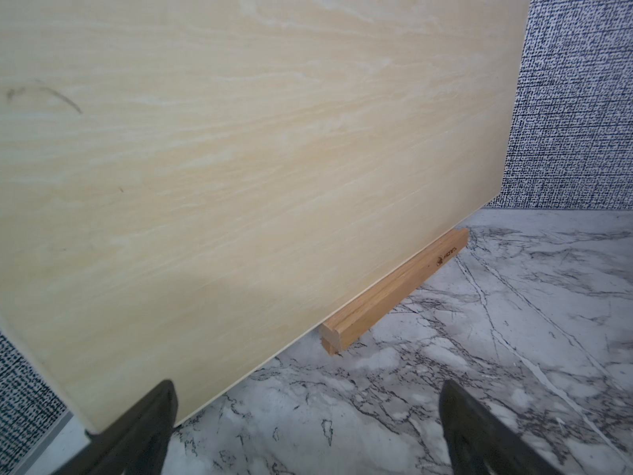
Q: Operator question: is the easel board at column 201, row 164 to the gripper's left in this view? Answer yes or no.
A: Yes.
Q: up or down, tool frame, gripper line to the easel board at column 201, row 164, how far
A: 0.06 m up.
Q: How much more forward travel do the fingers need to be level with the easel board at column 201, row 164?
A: 0.06 m.
